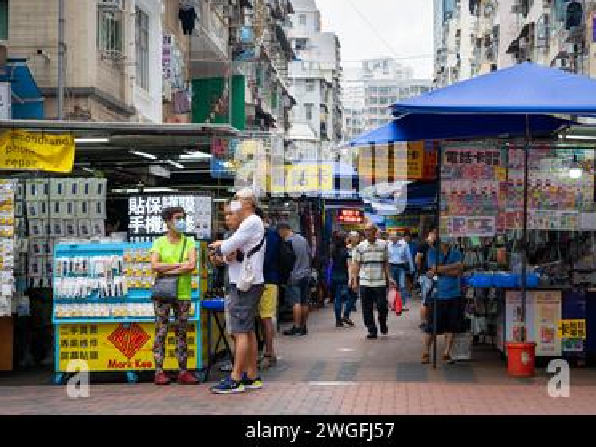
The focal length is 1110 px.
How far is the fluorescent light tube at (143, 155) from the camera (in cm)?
1575.8
